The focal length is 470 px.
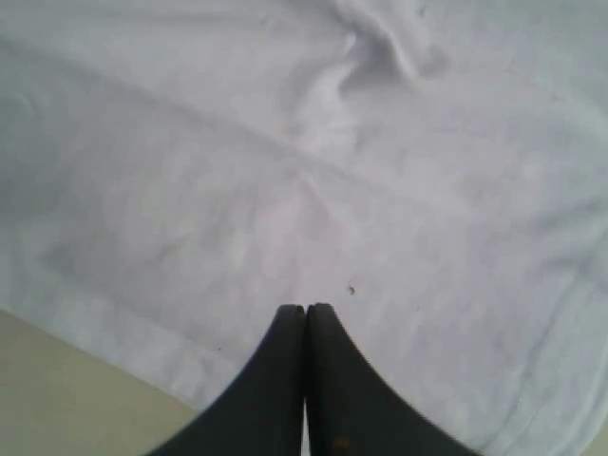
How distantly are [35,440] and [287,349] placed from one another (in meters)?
0.196

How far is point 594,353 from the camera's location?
18.4cm

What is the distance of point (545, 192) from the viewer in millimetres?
186

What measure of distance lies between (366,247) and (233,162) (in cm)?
6.8

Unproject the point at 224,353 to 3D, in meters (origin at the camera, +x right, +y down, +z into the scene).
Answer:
(-0.034, 0.063, 0.207)

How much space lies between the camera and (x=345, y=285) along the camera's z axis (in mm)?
199

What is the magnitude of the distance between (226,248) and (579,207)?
0.471 feet

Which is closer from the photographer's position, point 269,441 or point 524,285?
point 269,441

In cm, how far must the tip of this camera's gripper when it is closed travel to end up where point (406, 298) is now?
8.6

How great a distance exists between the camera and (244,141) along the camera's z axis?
203 mm

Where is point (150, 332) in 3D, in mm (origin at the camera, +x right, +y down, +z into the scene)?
(-68, 55, 212)

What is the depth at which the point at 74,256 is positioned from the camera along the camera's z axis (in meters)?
0.216

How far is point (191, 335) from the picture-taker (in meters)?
0.209

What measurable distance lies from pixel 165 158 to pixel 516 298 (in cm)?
15.8

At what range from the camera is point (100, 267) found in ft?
0.703

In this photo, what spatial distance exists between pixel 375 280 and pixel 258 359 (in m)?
0.115

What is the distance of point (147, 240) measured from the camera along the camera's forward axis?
0.211 metres

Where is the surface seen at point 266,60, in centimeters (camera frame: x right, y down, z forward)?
(-1.5, -6.4, 20.1)

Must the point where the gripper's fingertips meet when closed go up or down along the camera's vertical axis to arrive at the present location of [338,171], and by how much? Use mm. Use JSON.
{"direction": "up", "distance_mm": 50}

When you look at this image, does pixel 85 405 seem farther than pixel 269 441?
Yes

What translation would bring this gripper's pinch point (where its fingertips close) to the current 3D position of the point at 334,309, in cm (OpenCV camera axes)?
(1.2, 0.8, 8.0)

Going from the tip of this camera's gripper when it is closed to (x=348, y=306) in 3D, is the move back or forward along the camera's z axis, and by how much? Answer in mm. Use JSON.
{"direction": "forward", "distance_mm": 79}

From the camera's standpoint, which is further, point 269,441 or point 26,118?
point 26,118

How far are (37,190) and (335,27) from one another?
0.153 meters

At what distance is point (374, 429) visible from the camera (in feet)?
0.217
